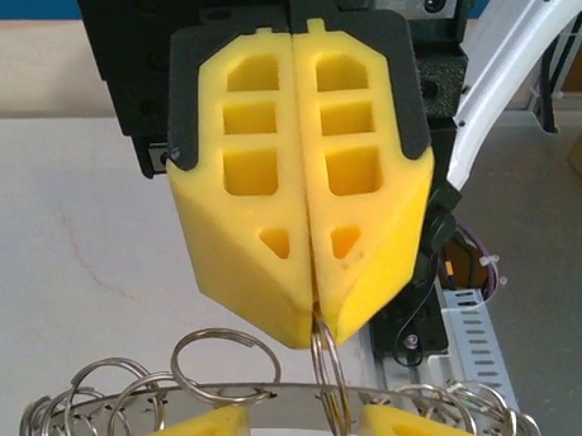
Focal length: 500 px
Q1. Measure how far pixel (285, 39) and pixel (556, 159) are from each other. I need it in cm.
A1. 63.7

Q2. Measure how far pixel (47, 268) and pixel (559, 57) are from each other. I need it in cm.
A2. 67.6

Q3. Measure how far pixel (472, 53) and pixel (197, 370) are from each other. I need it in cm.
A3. 34.9

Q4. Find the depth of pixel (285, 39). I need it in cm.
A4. 11.0

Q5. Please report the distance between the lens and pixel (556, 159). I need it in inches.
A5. 25.4

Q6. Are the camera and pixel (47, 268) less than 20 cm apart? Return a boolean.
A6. False

